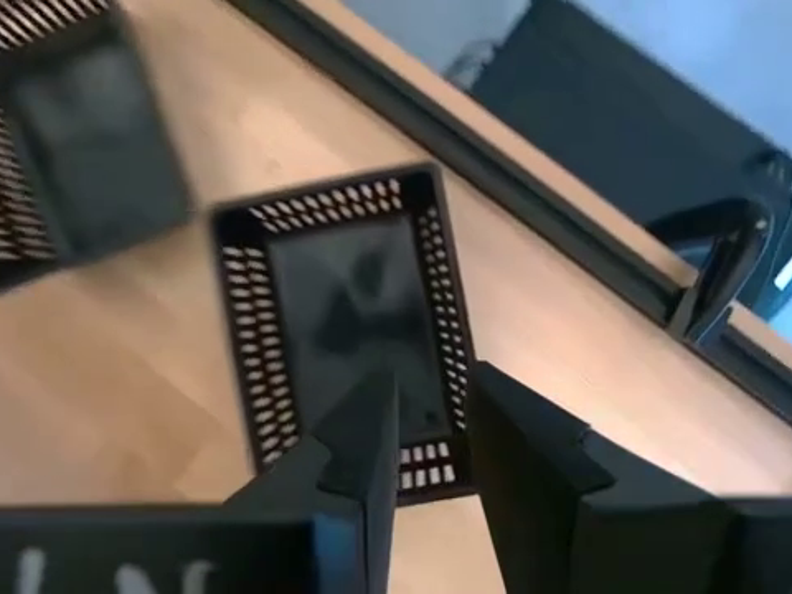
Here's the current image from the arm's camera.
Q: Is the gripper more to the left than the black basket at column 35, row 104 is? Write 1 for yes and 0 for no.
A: 0
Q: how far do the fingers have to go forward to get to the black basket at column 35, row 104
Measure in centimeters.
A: around 23 centimeters
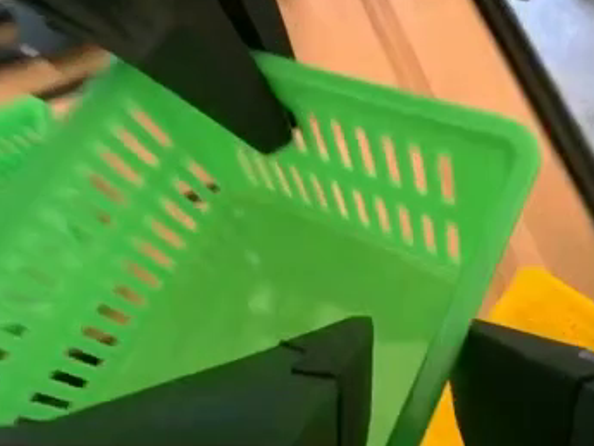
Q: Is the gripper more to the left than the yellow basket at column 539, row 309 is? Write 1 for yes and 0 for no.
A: 1
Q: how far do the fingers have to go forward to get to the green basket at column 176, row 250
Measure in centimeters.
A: around 8 centimeters
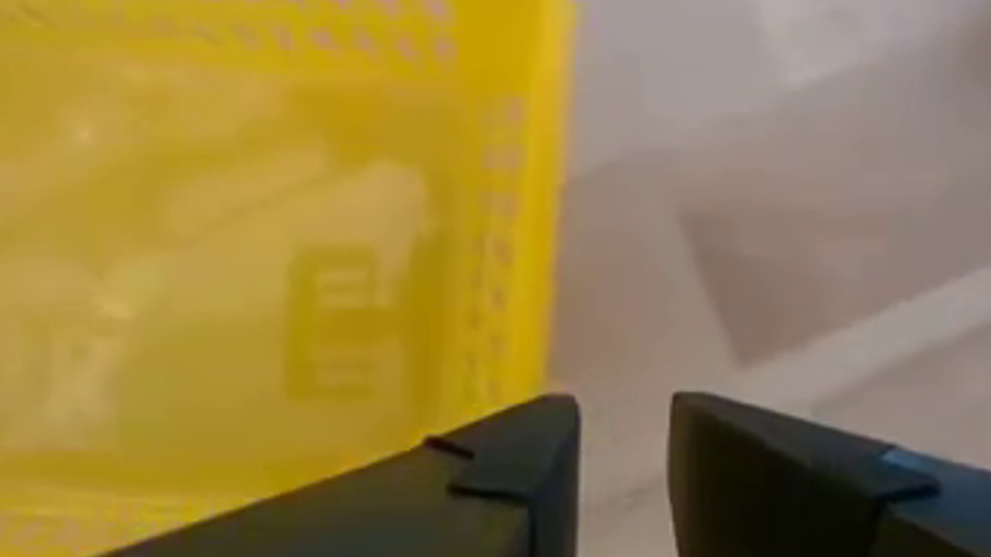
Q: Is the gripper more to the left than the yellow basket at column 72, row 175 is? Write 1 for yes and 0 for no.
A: 0
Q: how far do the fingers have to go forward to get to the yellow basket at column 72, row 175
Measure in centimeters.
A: around 7 centimeters
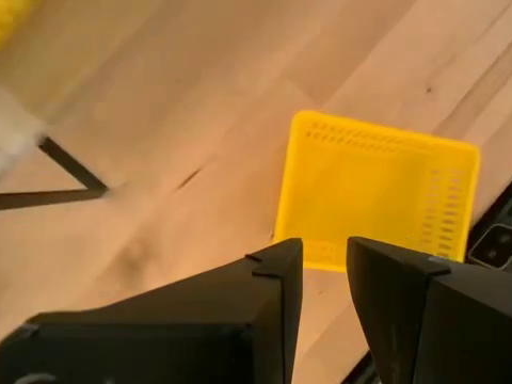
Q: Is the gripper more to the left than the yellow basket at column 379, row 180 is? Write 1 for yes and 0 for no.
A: 1
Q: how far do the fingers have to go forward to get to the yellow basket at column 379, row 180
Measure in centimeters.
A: around 22 centimeters
